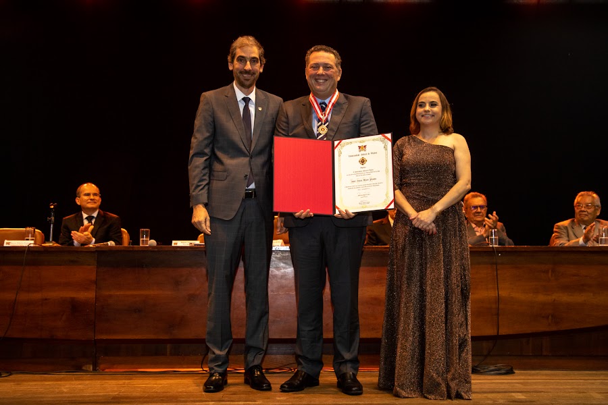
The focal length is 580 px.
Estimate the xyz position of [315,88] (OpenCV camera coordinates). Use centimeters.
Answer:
(6, -56, 288)

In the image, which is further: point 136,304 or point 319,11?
point 319,11

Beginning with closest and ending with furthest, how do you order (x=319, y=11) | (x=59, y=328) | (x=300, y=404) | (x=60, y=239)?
(x=300, y=404), (x=59, y=328), (x=60, y=239), (x=319, y=11)

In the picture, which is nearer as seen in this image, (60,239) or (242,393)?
(242,393)

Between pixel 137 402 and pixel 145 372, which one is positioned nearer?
pixel 137 402

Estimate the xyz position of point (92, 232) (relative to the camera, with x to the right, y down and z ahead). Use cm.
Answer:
(-178, 25, 493)

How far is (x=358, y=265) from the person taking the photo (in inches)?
113

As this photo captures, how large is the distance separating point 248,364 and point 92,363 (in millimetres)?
1415

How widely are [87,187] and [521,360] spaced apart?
3721 mm

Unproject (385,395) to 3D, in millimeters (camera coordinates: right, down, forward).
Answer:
(379, 901, 2719)

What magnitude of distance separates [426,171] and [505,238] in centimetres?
189

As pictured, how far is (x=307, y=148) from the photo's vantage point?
2805 mm

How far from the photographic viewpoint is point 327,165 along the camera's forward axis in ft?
9.27

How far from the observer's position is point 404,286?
2.78 metres

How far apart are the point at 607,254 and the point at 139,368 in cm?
320

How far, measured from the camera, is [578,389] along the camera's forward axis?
302 centimetres

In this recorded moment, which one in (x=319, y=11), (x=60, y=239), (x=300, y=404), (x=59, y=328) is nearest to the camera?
(x=300, y=404)

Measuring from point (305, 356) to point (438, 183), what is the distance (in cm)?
106

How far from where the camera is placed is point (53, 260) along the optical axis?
3.71 meters

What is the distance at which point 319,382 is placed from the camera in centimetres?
311

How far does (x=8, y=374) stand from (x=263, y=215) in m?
2.01

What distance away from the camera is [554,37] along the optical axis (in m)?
6.65

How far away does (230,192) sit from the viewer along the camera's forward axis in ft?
9.34
